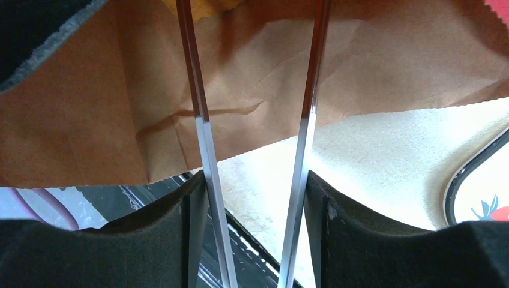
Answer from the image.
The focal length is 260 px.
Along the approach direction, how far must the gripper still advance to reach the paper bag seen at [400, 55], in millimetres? I'd say 81 millimetres.
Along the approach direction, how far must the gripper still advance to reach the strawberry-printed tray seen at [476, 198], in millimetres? I'd say 15 millimetres.
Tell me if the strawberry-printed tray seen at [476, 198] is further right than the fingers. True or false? True.
